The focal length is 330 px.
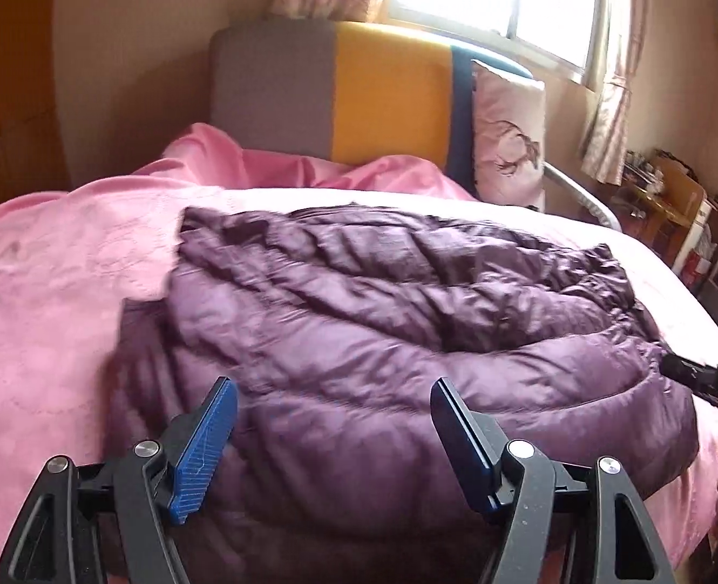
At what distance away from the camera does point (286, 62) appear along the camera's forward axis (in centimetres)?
79.3

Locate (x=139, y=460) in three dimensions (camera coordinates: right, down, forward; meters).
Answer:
(-0.052, 0.041, 0.060)

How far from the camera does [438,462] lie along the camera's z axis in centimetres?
12.4

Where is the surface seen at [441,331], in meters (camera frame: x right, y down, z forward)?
(0.050, 0.023, 0.194)

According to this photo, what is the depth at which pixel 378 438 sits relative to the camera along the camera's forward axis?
13.1cm

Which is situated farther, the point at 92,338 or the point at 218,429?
the point at 92,338

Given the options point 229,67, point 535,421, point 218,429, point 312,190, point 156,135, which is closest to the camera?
point 218,429

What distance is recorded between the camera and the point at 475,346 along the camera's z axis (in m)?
0.188

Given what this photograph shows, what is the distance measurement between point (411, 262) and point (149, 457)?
8.24 inches

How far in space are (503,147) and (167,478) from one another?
1.111 m

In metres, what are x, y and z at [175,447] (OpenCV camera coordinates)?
(-0.047, 0.040, 0.070)

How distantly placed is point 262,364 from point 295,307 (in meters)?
0.048

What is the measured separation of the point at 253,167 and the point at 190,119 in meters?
0.449

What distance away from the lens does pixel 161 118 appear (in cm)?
97.1

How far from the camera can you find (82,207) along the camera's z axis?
359 mm

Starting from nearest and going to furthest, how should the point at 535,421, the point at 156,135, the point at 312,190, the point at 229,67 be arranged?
the point at 535,421 < the point at 312,190 < the point at 229,67 < the point at 156,135

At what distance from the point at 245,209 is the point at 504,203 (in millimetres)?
874

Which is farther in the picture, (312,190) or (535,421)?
(312,190)

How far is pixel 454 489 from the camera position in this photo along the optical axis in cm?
11.7

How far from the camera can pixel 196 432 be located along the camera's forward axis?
7.8 centimetres

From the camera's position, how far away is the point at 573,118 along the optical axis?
4.143ft

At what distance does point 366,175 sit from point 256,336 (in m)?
0.804

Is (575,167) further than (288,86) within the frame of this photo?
Yes
